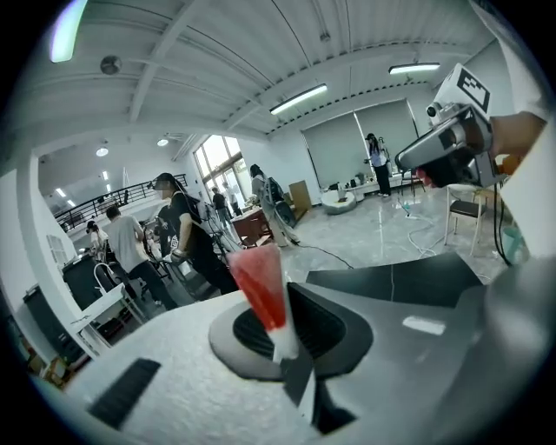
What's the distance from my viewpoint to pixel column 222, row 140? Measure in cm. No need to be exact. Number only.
424
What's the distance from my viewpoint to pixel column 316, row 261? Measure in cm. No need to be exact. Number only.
176
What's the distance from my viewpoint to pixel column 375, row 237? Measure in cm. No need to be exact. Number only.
170
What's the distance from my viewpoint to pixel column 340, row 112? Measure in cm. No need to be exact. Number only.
306
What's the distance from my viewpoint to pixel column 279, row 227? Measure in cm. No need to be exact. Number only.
228
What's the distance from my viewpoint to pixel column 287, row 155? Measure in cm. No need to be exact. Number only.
415
